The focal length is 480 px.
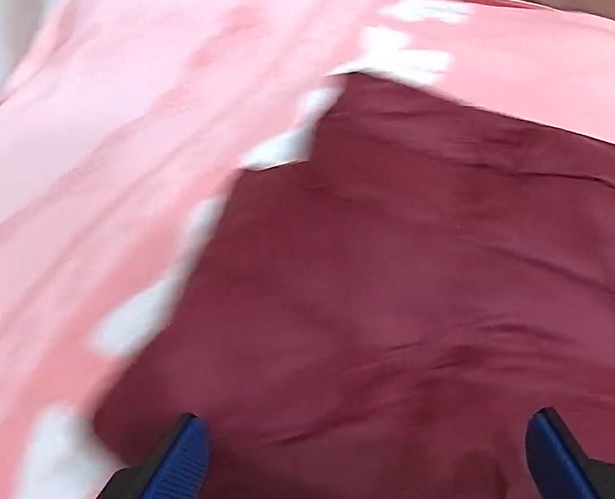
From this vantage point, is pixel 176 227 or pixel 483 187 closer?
pixel 483 187

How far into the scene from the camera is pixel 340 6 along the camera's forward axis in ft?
1.546

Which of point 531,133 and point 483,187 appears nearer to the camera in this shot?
point 483,187

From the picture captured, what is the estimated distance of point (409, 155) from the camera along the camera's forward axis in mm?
228

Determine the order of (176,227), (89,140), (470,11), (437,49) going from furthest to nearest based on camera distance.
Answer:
(470,11) > (437,49) > (89,140) > (176,227)

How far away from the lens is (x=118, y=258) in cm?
24.3

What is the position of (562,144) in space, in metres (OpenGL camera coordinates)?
(0.137, 0.061, -0.231)

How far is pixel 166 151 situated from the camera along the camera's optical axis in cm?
32.1

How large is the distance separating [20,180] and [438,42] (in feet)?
1.333

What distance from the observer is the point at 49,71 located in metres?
0.432

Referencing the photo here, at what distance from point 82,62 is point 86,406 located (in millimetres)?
374

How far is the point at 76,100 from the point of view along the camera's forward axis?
1.275ft

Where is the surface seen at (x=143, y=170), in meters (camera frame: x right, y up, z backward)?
(-0.111, 0.054, -0.306)

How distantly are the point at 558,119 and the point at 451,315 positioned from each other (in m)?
0.286

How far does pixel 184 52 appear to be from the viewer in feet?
1.363

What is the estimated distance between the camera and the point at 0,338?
8.29 inches

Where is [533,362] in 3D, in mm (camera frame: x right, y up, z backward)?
(78, -39, -148)

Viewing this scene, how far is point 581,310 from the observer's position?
0.161 m

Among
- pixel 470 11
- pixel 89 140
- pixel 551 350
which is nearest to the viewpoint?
pixel 551 350

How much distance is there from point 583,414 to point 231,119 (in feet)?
1.003

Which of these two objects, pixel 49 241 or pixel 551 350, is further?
pixel 49 241

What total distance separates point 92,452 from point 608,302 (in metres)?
0.216

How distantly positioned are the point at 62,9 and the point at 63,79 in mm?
150
